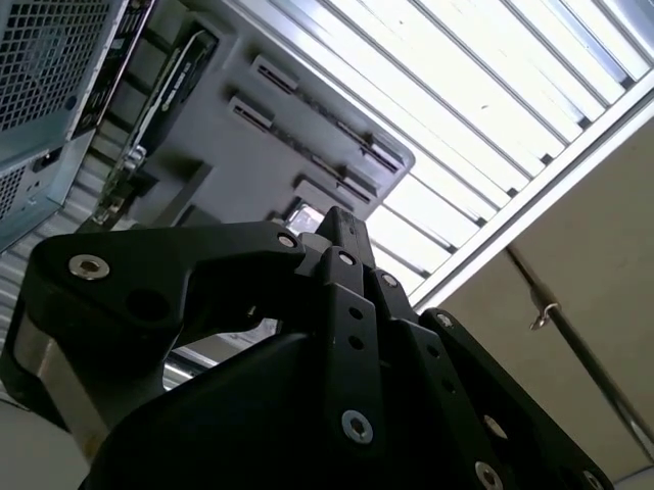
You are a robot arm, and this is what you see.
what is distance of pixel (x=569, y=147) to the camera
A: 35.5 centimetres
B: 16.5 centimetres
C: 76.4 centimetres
A
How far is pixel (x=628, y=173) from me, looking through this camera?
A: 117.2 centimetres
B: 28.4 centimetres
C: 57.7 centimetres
C
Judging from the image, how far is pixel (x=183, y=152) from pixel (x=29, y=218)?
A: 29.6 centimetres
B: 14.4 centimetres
B
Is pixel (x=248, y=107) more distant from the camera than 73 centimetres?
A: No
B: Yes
A
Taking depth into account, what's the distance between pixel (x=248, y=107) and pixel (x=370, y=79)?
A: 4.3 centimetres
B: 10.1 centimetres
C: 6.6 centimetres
B
